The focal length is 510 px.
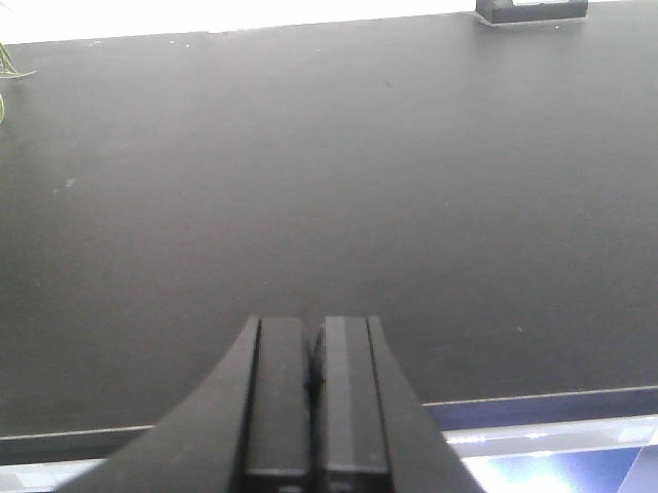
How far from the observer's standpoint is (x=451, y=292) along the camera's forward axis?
12.00 inches

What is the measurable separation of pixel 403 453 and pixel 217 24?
931 millimetres

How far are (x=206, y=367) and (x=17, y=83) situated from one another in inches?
23.29

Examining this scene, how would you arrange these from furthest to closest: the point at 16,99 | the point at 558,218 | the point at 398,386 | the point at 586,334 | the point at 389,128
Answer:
the point at 16,99, the point at 389,128, the point at 558,218, the point at 586,334, the point at 398,386

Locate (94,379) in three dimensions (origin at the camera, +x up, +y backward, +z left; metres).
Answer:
(-0.082, -0.268, 0.117)

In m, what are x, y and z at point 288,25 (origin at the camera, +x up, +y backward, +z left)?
(0.354, -0.907, 0.051)

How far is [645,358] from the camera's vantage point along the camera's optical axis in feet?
0.849

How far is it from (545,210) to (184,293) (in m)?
0.258

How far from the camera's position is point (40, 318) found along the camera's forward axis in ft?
1.075

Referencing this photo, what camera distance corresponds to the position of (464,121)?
491mm

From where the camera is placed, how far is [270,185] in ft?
1.393

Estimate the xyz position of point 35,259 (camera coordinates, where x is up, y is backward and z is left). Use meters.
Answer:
(-0.025, -0.365, 0.200)

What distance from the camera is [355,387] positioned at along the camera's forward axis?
90 mm

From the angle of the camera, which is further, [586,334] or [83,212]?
[83,212]

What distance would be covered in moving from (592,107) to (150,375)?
1.545 ft

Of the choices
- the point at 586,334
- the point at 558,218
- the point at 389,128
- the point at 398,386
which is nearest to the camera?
the point at 398,386

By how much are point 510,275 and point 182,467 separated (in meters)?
0.283

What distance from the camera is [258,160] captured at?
46.1 cm

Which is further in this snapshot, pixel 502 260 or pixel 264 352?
pixel 502 260

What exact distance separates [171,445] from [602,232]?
346 millimetres

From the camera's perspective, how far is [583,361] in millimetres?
264

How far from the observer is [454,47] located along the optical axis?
70.7 cm

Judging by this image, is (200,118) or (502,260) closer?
(502,260)
